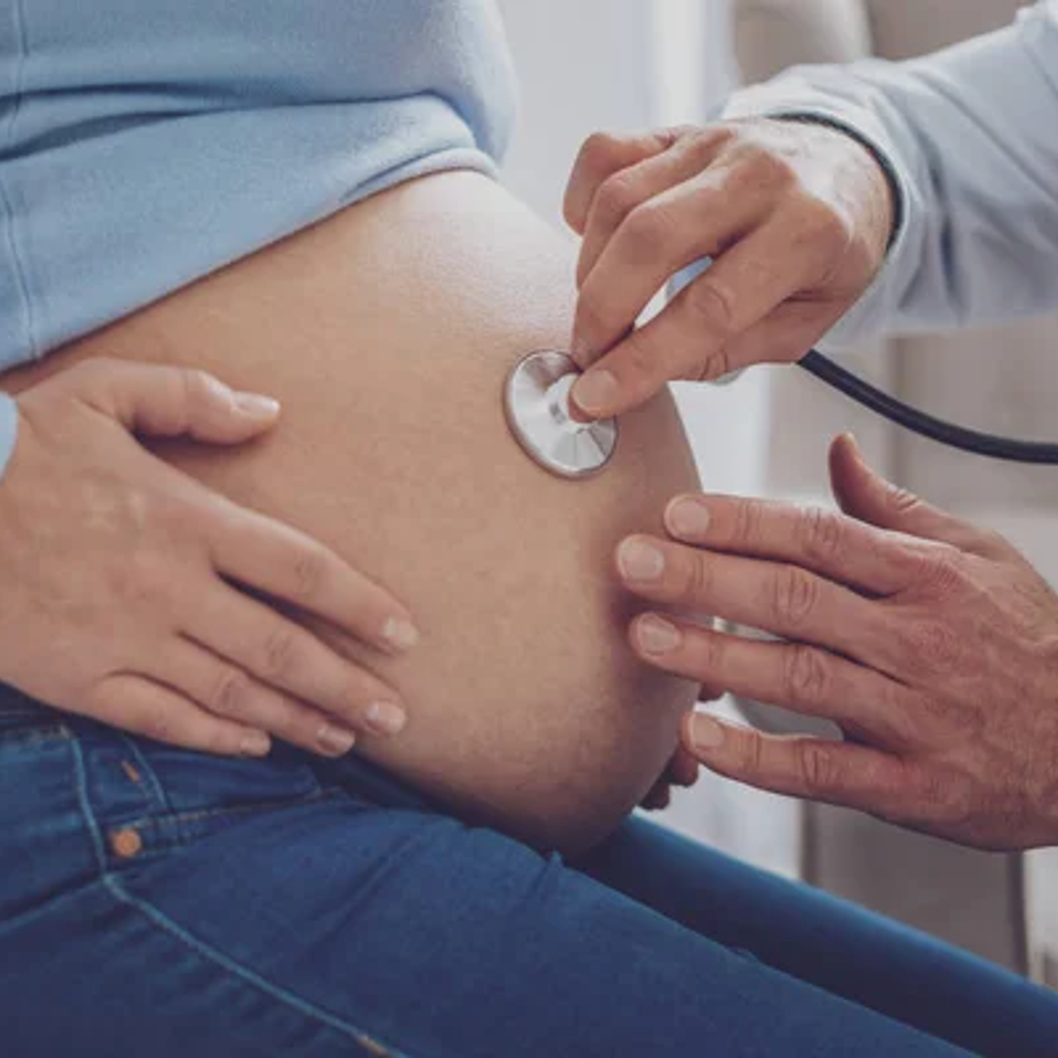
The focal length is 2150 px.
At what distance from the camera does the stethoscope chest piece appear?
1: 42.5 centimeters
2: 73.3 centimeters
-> 2
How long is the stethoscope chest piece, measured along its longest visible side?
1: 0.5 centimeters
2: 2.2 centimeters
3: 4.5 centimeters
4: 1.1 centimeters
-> 3
